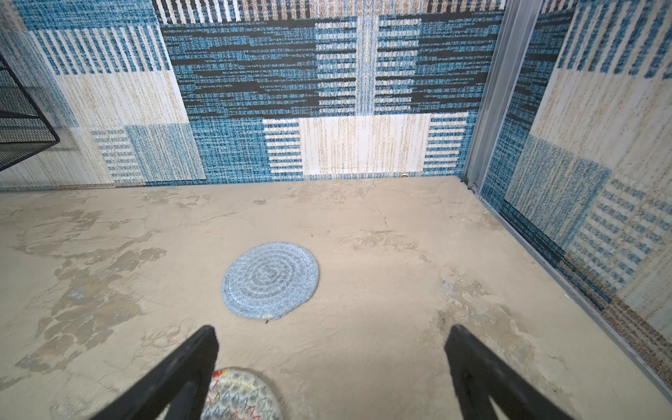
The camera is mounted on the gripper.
Estimate the distance between the camera and the blue-grey coaster. (in cm)
Answer: 26.6
check: width of the blue-grey coaster < 20 centimeters?
Answer: yes
